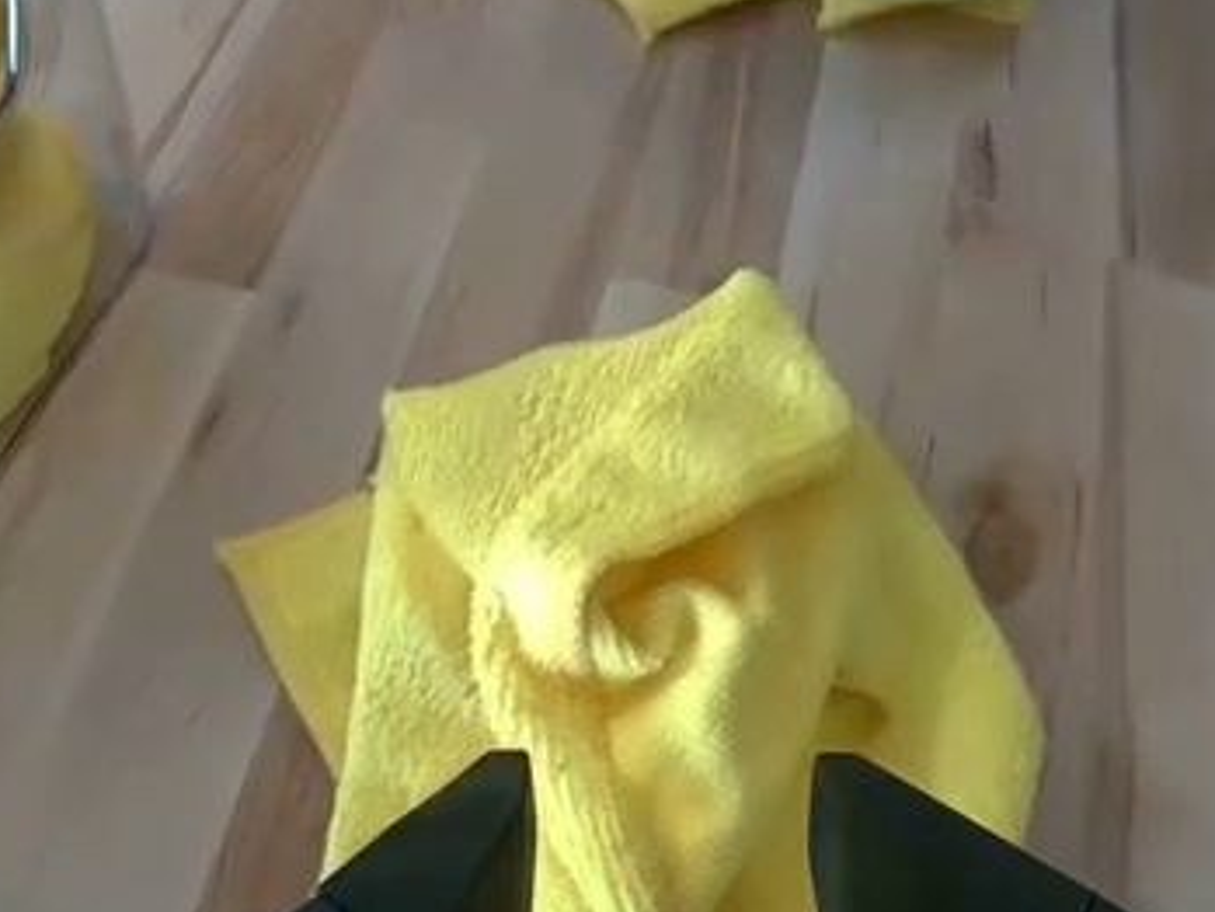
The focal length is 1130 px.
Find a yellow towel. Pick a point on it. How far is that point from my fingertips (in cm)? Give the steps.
Where the fingertips would meet: pixel (686, 813), depth ≈ 11.0 cm
Yellow towel: pixel (638, 590), depth ≈ 20.1 cm
Ahead = object depth - fingertip depth = 20.1 - 11.0 = 9.1 cm
Right of the fingertips ≈ 0.0 cm
Down from the fingertips ≈ -2.4 cm
Total distance = √(ahead² + right² + down²) = √(9.1² + 0.0² + (-2.4)²) = 9.4 cm
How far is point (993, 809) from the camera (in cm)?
21.3
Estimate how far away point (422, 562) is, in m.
0.233
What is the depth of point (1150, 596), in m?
0.267
